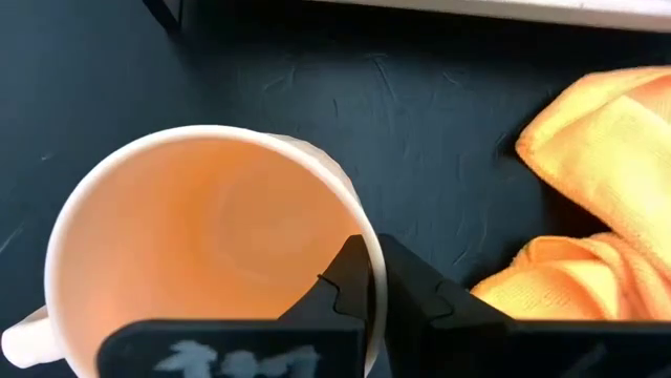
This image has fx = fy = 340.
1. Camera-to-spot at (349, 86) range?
It's 7.8 inches away.
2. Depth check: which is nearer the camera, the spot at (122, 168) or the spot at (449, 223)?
Should be the spot at (122, 168).
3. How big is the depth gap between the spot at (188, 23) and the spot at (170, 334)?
6.2 inches more distance.
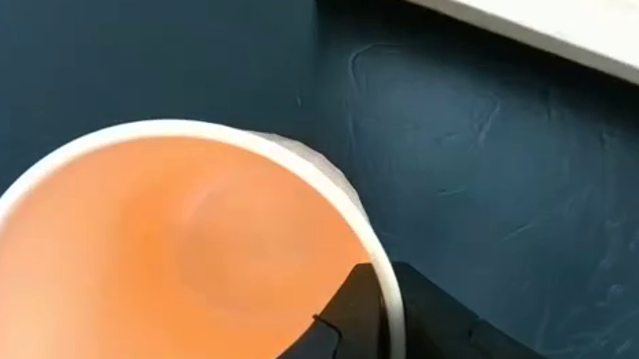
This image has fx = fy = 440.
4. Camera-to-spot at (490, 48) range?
It's 6.7 inches away.
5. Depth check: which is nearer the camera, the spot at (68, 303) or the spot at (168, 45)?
Should be the spot at (68, 303).
